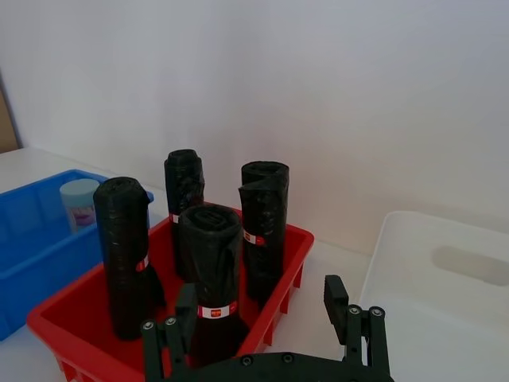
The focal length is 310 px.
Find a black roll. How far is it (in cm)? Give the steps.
Location: (121, 199)
Endpoints: (103, 261), (147, 255)
Size in pixels = sqrt((147 - 103)^2 + (261 - 255)^2) = 44 px
Real size: about 3.7 cm
Distance = focal length * real size / size in pixels = 310 * 3.7 / 44 = 26.1 cm
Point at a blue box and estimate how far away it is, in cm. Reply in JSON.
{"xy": [43, 256], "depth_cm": 31.7}
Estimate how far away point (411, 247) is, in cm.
34.2
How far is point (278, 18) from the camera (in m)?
0.39
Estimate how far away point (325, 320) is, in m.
0.35
